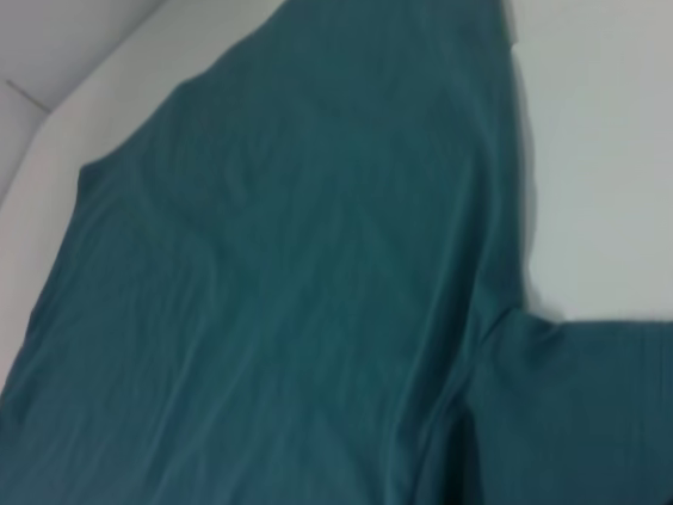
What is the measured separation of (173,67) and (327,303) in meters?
0.541

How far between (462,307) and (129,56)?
84.1 centimetres

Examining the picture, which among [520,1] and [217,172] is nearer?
[520,1]

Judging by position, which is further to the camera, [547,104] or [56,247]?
[56,247]

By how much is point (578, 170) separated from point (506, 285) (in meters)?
0.061

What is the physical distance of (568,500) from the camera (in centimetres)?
22.8

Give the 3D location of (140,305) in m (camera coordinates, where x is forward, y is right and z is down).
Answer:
(0.542, -0.145, 0.039)

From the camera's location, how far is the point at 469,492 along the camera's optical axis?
0.829 ft

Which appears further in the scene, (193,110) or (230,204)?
(193,110)

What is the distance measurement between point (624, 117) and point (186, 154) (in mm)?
422

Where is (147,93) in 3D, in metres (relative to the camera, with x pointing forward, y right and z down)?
(0.844, -0.218, -0.183)

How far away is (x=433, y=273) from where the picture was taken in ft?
1.052

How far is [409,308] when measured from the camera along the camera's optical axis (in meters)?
0.320

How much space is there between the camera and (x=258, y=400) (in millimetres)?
368

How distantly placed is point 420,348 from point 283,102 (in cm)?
30.7

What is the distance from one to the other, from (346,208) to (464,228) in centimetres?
10.4

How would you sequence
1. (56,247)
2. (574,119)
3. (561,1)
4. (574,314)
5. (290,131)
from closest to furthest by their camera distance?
(574,314), (574,119), (561,1), (290,131), (56,247)

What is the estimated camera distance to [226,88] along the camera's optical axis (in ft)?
2.150

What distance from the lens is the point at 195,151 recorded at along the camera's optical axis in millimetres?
630

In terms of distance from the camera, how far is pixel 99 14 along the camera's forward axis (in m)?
1.052

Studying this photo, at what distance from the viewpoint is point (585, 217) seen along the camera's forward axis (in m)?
0.288

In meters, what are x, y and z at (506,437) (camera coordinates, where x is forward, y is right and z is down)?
(0.253, 0.060, 0.065)

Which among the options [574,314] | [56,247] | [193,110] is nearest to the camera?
[574,314]
